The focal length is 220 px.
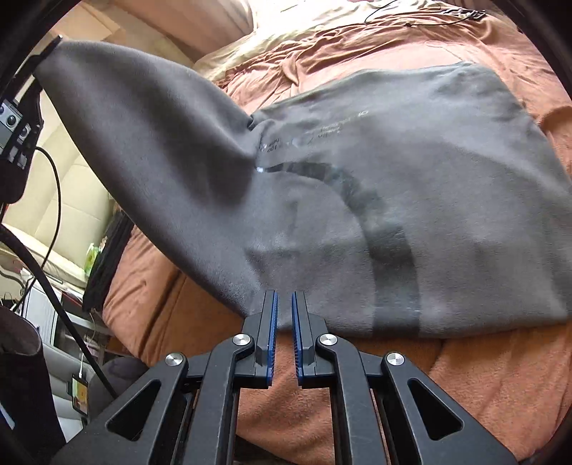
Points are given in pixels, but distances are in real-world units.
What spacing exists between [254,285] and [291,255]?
0.040m

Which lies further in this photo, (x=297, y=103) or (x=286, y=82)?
(x=286, y=82)

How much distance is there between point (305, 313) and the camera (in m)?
0.103

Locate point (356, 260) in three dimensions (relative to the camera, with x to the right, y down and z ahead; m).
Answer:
(0.051, 0.013, 0.157)

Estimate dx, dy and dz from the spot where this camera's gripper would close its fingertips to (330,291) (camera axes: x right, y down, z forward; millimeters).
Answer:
(32, -2, 28)

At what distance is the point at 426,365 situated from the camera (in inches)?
4.11

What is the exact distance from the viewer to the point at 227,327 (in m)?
0.211

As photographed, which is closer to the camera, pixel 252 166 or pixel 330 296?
pixel 330 296

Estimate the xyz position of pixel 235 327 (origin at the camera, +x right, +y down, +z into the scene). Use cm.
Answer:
(-4.7, 8.1, 20.6)

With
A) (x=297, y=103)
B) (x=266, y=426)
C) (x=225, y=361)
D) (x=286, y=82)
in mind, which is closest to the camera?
(x=225, y=361)

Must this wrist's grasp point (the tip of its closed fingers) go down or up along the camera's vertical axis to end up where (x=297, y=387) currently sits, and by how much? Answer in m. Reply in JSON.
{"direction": "down", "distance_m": 0.066}

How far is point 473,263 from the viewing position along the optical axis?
105 mm

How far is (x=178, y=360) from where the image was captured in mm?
68

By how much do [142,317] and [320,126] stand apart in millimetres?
381

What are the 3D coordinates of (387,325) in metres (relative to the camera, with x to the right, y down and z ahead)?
(0.064, 0.051, 0.125)

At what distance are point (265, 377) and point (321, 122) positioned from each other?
10.75 inches

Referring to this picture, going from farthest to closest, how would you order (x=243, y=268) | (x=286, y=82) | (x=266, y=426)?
(x=286, y=82) > (x=243, y=268) > (x=266, y=426)

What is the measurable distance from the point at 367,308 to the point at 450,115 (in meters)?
0.198

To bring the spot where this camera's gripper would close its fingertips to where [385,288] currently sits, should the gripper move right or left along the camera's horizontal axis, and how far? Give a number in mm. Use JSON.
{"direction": "right", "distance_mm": 64}

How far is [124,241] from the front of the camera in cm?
49.9

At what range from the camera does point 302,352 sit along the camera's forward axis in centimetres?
7.9

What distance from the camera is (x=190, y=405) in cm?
6.1

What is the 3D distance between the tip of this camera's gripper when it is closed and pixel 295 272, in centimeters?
5.4

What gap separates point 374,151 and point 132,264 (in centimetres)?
50.0

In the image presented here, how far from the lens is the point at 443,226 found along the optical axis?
12.7cm

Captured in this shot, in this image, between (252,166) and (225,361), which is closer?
(225,361)

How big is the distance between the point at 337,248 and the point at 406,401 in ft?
0.419
